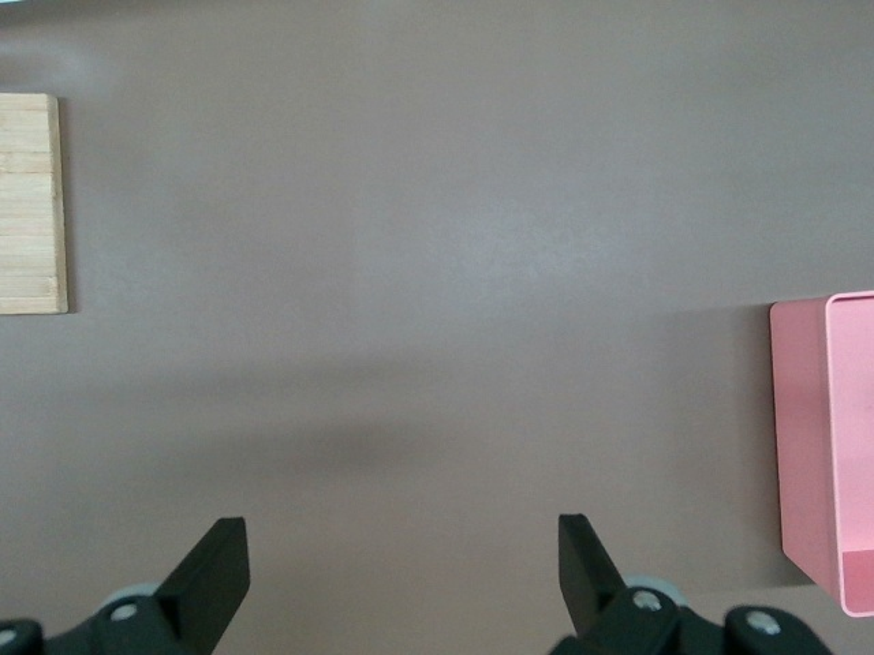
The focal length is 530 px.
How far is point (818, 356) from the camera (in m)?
0.52
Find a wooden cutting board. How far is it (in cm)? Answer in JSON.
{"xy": [32, 205], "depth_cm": 57.4}
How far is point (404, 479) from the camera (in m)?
0.61
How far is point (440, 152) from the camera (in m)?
0.59
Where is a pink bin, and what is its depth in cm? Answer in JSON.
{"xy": [820, 450], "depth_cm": 53.1}
